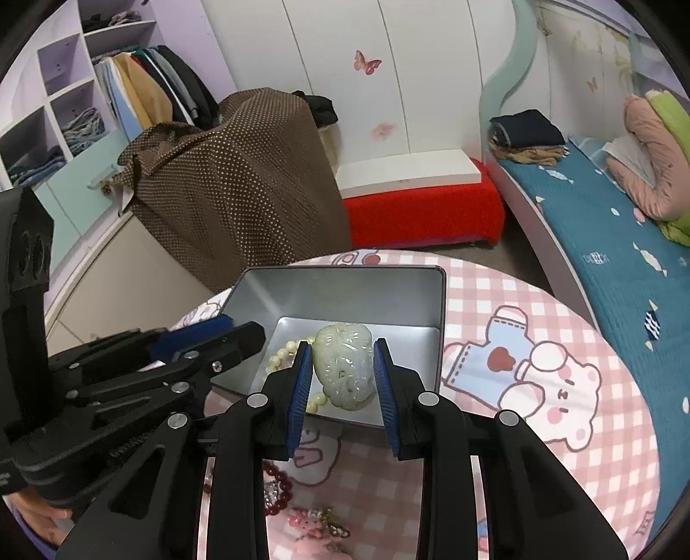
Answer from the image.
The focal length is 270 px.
Input: Along the viewing direction, how far away is the point at (395, 234)?
A) 615 millimeters
B) 2180 millimeters
C) 4105 millimeters
D) 1158 millimeters
Output: D)
Input: i need the depth for the point at (423, 130)
A) 573 millimeters
B) 1103 millimeters
Output: B)
Input: Could you estimate how far the point at (390, 228) is from the camera?
A) 1136 millimeters
B) 792 millimeters
C) 1630 millimeters
D) 552 millimeters
Output: A)
Input: How much distance separates the camera from the point at (145, 376)?
A) 43 millimeters
B) 77 millimeters
Output: B)
Input: In this photo, does the point at (173, 291) lie less than 1200 millimeters from the point the shot was taken from?
A) No
B) Yes
Output: B)
